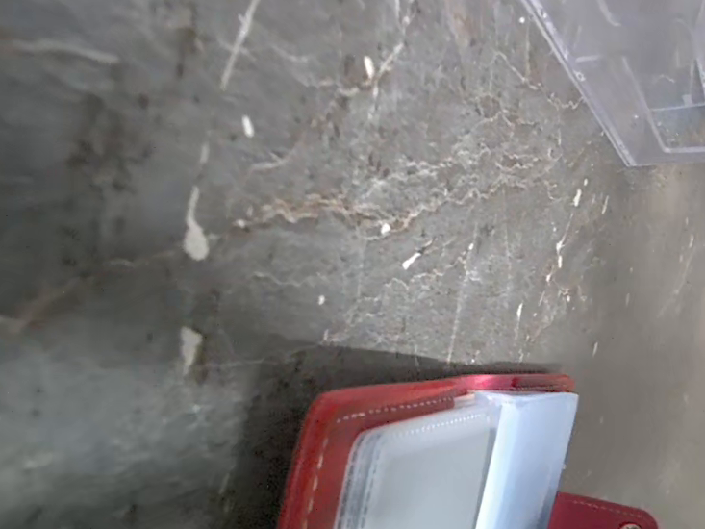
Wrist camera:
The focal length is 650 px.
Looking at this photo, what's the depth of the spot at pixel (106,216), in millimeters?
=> 69 millimetres.
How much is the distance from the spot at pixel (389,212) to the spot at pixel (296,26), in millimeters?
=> 36 millimetres.
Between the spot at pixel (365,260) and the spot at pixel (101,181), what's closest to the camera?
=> The spot at pixel (101,181).
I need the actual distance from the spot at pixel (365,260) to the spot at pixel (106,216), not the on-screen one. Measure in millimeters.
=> 50 millimetres.
